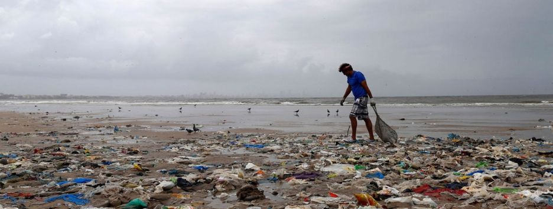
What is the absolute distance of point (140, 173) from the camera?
202 inches

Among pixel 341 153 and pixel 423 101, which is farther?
pixel 423 101

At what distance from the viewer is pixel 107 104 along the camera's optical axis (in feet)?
151

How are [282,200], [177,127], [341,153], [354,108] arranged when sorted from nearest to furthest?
[282,200] → [341,153] → [354,108] → [177,127]

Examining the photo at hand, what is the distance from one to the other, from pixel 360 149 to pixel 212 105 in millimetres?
35514

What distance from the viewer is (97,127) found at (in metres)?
13.5

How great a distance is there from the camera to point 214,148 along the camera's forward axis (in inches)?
312

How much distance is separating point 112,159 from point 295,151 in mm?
3624

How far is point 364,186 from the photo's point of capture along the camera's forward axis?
4.15m

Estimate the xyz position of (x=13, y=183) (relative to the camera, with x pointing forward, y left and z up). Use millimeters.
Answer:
(4430, 3397, -1018)

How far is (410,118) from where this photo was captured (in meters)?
17.7

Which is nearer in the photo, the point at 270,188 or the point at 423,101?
the point at 270,188

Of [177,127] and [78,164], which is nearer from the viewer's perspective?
[78,164]

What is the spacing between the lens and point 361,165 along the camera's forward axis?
5.64 m

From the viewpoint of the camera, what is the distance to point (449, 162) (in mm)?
5770

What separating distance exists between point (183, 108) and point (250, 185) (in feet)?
102

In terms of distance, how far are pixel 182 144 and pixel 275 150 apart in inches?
102

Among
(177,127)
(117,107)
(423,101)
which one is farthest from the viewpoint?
(423,101)

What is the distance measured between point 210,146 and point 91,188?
4.19m

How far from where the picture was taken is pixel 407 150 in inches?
283

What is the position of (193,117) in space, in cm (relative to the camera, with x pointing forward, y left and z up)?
(1995, 483, -77)

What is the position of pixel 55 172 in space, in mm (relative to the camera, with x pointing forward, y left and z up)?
(5211, 3351, -1027)

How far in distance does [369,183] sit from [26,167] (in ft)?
17.1
